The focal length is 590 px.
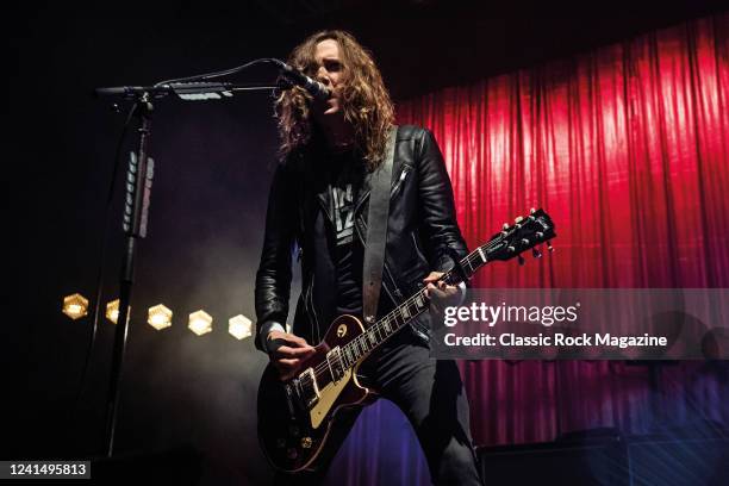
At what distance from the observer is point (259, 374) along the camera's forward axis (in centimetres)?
491

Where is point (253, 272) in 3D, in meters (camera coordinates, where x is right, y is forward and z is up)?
(-0.95, 5.05, -0.25)

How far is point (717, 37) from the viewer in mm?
4723

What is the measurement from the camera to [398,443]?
4.96 meters

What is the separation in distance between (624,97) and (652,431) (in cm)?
270

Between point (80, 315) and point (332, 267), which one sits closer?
point (332, 267)

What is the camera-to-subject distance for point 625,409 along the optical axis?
4.23 meters

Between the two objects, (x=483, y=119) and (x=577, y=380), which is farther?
(x=483, y=119)

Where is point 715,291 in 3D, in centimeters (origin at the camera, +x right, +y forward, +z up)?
(250, 420, -34)

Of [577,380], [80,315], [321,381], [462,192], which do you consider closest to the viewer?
[321,381]

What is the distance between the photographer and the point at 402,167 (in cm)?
232

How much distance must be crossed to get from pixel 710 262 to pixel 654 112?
1319 millimetres

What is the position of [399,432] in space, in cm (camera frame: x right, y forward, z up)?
(30, 498, -161)

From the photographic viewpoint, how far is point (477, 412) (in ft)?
15.5

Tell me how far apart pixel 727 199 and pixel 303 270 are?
3.52 meters

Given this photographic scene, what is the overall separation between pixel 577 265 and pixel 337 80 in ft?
9.81

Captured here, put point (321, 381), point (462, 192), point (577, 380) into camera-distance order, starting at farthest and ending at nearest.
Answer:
point (462, 192)
point (577, 380)
point (321, 381)

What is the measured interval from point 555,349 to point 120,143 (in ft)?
11.3

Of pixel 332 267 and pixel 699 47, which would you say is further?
pixel 699 47

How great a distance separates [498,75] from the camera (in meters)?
5.71

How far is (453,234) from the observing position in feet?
7.07

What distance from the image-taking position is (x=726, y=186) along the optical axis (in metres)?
4.36

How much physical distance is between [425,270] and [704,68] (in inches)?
151
